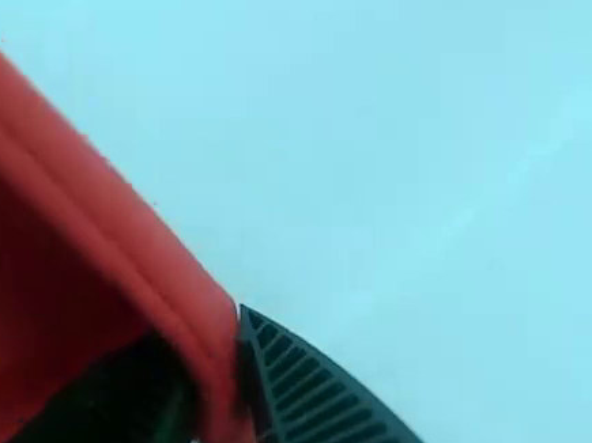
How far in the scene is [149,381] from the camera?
10.7 cm

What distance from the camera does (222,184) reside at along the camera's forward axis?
0.60 metres

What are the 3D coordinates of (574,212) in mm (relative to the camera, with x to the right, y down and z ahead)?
(253, -8, 569)

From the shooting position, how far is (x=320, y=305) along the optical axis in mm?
653

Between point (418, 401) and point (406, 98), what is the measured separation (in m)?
0.30

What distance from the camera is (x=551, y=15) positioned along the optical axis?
1.758ft

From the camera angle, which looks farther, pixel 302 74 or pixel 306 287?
pixel 306 287

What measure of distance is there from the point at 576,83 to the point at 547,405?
286 mm

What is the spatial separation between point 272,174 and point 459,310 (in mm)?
225

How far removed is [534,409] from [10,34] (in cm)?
56.5

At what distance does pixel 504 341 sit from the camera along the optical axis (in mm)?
581

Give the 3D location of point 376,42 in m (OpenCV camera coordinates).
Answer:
(0.072, -0.161, 0.550)

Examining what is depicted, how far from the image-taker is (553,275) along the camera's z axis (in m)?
0.57

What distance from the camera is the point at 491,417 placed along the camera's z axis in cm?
57.3

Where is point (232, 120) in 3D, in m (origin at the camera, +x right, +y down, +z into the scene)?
(-0.061, -0.096, 0.578)

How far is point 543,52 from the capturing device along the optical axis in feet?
1.80

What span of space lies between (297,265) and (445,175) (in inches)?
6.86

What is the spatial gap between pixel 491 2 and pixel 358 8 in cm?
11.5

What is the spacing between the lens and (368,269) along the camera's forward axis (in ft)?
2.08

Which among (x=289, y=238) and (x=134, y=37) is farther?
(x=289, y=238)
